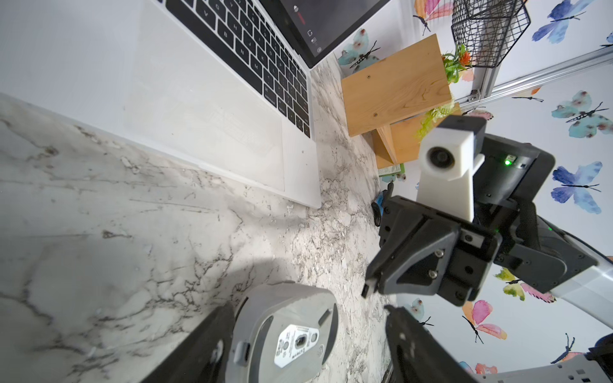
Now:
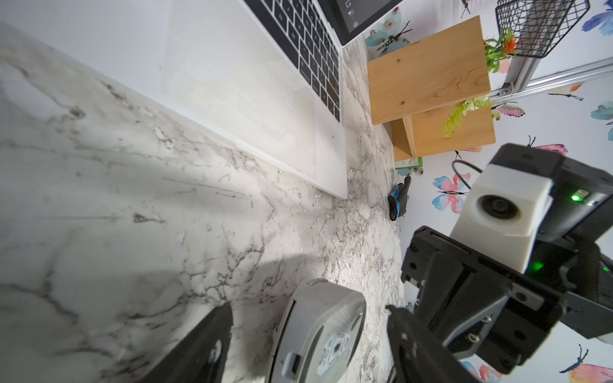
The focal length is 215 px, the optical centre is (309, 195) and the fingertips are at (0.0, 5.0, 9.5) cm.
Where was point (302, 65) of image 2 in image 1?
[266, 91]
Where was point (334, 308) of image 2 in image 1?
[287, 301]
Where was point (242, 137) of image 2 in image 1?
[205, 159]
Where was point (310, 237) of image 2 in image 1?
[283, 246]
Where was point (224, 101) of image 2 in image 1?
[187, 130]
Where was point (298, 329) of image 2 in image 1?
[247, 320]
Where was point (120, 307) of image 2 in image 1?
[91, 311]
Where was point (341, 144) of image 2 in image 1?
[312, 157]
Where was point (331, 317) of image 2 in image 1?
[283, 309]
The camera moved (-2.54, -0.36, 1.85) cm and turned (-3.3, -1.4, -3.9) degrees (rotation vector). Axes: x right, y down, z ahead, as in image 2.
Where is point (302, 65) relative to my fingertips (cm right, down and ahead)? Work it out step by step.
In image 1: (266, 91)
Lens distortion: small
Corrected for the turn = (266, 91) rotated by (3.3, 1.4, 3.9) degrees = (278, 73)
Shift in x = 278 - 302 = -24 px
Pixels from centre = 278 - 309 = -31 px
Depth = (focal length * move right - pixels from centre * move ahead) / shift = (215 * (-2.54) - (-31) * 1.85) / (-24) = (-546.1 - (-57.35)) / (-24) = -488.75 / (-24) = 20.4 cm
Right of the camera ~ -0.7 cm
Down from the camera ~ -11.5 cm
Offset = (right, down, depth) - fingertips = (-0.7, -11.5, 20.4) - (0.0, 5.0, 9.5) = (-0.7, -16.5, 10.9) cm
Between the fingers? no
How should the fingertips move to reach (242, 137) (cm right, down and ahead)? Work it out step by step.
In image 1: (205, 159)
Lens distortion: small
Corrected for the turn = (205, 159) rotated by (3.3, 1.4, 3.9) degrees = (213, 140)
Shift in x = 213 - 242 = -29 px
Pixels from centre = 213 - 309 = -96 px
Depth = (focal length * move right - pixels from centre * move ahead) / shift = (215 * (-2.54) - (-96) * 1.85) / (-29) = (-546.1 - (-177.6)) / (-29) = -368.5 / (-29) = 12.7 cm
Right of the camera ~ -3.9 cm
Down from the camera ~ -3.2 cm
Offset = (right, down, depth) - fingertips = (-3.9, -3.2, 12.7) - (0.0, 5.0, 9.5) = (-3.9, -8.2, 3.2) cm
Between the fingers? no
